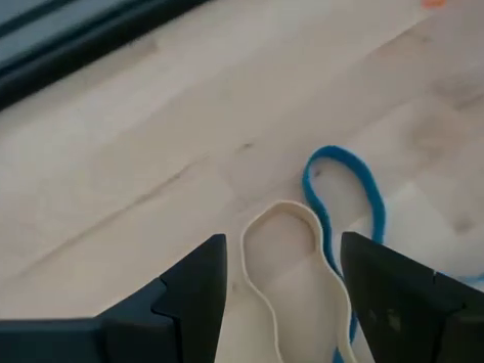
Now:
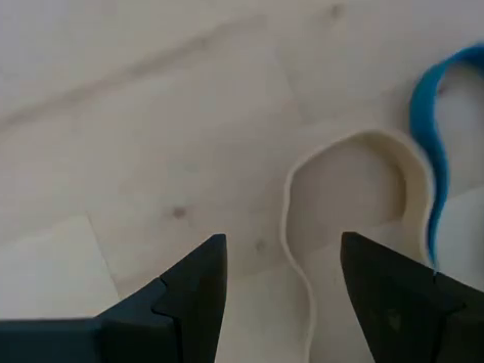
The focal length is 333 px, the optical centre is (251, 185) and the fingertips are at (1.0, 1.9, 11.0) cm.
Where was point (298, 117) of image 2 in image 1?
[238, 205]
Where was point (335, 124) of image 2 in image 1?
[260, 204]
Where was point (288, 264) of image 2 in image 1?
[254, 294]
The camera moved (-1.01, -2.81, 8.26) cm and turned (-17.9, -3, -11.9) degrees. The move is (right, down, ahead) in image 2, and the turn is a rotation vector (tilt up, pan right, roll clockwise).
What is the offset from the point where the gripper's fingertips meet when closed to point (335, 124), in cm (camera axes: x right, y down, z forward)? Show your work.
In image 1: (260, 204)
Lens distortion: small
Corrected for the turn = (260, 204) rotated by (17.9, 3, 11.9) degrees = (285, 102)
Shift in x = 285 − 335 = -50 px
Pixels from centre = 285 − 251 = 34 px
Depth = (focal length × move right − pixels from centre × move ahead) / shift = (333 × (-1.01) − 34 × 8.26) / (-50) = (-336.33 − 280.84) / (-50) = -617.17 / (-50) = 12.3 cm
Right of the camera = (x − centre x) × depth / focal length = (335 − 251) × 12.3 / 333 = 3.1 cm
Down from the camera = (y − centre y) × depth / focal length = (124 − 185) × 12.3 / 333 = -2.3 cm
From the fingertips = (right, down, depth) − fingertips = (3.1, -2.3, 12.3) − (1.0, 1.9, 11.0) = (2.1, -4.2, 1.3) cm
Between the fingers? no
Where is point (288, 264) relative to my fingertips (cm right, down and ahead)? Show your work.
In image 1: (254, 294)
Lens distortion: small
Corrected for the turn = (254, 294) rotated by (17.9, 3, 11.9) degrees = (260, 187)
Shift in y = 187 − 264 = -77 px
Pixels from centre = 187 − 185 = 2 px
Depth = (focal length × move down − pixels from centre × move ahead) / shift = (333 × (-2.81) − 2 × 8.26) / (-77) = (-935.73 − 16.52) / (-77) = -952.25 / (-77) = 12.4 cm
Right of the camera = (x − centre x) × depth / focal length = (288 − 251) × 12.4 / 333 = 1.4 cm
Down from the camera = (y − centre y) × depth / focal length = (264 − 185) × 12.4 / 333 = 2.9 cm
From the fingertips = (right, down, depth) − fingertips = (1.4, 2.9, 12.4) − (1.0, 1.9, 11.0) = (0.4, 1.0, 1.4) cm
Between the fingers? maybe
